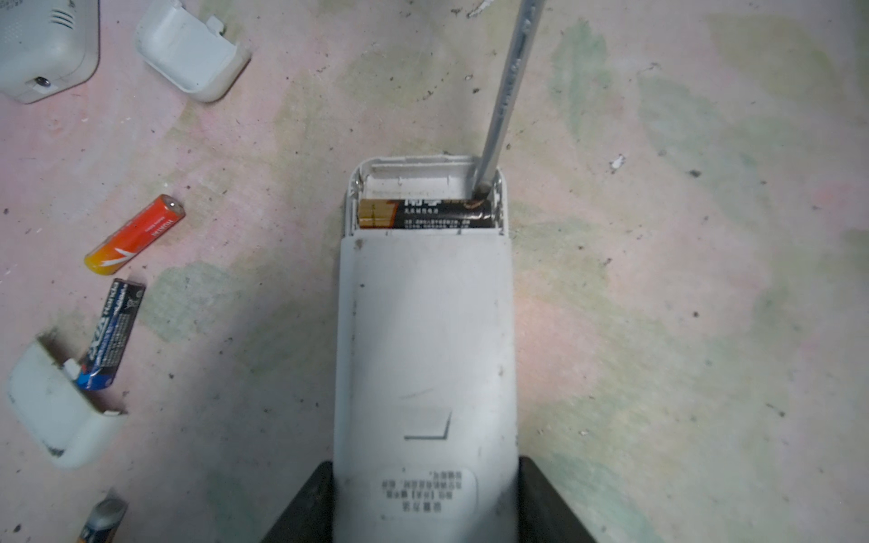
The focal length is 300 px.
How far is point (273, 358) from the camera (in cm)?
11.8
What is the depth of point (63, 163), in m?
0.15
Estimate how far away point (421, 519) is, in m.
0.08
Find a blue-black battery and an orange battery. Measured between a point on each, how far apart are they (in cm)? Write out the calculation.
Blue-black battery: pixel (101, 363), depth ≈ 12.3 cm
Orange battery: pixel (155, 219), depth ≈ 12.6 cm
Offset across the image ≈ 5.8 cm
Depth offset = 12.6 - 12.3 = 0.3 cm
Total distance = √(offset across the image² + depth offset²) = √(5.8² + 0.3²) = 5.8 cm
